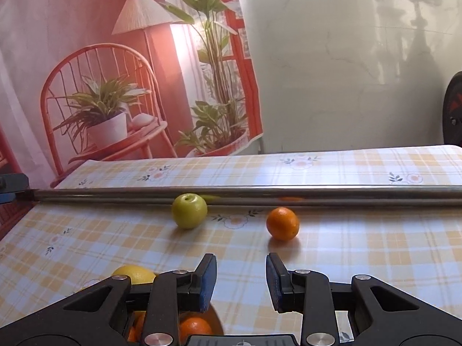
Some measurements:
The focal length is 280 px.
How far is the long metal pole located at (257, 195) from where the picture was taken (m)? Looks like 0.363m.
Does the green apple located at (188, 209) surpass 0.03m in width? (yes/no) Yes
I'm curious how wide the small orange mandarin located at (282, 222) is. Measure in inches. Approximately 1.5in.
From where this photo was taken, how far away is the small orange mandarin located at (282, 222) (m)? Depth: 0.301m.
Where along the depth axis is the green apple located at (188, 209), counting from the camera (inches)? Depth: 13.5in.
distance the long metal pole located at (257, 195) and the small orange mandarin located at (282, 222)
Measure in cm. About 7.3cm apart.
